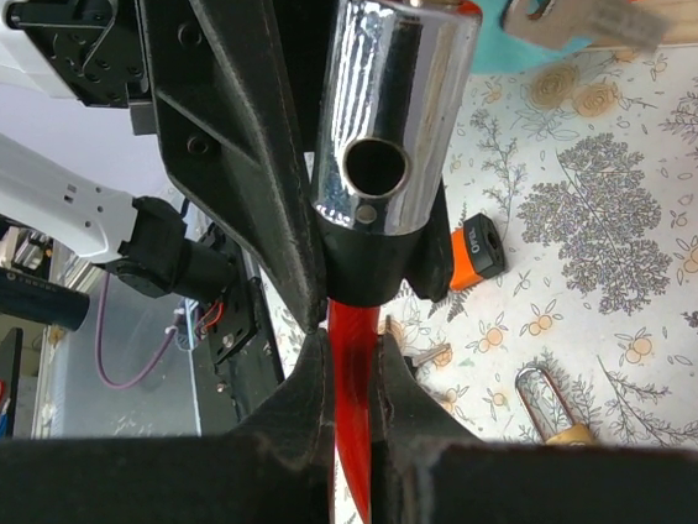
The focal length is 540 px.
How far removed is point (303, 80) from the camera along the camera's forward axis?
0.524 feet

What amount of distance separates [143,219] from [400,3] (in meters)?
0.493

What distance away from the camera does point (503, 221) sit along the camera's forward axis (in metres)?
0.394

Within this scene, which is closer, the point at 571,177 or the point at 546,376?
the point at 546,376

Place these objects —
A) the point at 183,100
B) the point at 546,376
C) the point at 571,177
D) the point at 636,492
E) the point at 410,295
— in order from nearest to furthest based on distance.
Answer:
the point at 636,492 → the point at 183,100 → the point at 546,376 → the point at 571,177 → the point at 410,295

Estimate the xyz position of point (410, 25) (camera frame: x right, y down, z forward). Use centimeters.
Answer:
(1.1, -4.0, 9.2)

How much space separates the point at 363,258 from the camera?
0.361ft

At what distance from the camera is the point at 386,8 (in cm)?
9.1

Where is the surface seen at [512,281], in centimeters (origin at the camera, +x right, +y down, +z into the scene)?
(11.4, 1.4, 37.2)

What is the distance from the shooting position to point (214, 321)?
60.4 cm

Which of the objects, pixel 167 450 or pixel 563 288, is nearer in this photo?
pixel 167 450

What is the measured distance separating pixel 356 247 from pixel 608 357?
0.842 feet

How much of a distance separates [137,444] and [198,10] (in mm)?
101

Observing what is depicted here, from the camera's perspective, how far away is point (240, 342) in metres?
0.558

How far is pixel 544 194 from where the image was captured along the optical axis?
1.245ft

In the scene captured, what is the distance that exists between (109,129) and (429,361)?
615mm

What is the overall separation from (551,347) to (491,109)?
211mm

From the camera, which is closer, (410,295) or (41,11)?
(41,11)

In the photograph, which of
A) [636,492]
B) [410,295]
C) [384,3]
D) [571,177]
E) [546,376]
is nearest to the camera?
[636,492]

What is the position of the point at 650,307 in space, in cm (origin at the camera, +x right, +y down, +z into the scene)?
(17.4, 2.6, 30.2)

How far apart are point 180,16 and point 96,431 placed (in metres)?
0.738

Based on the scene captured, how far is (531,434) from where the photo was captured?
0.323 meters

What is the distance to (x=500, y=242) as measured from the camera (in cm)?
38.8
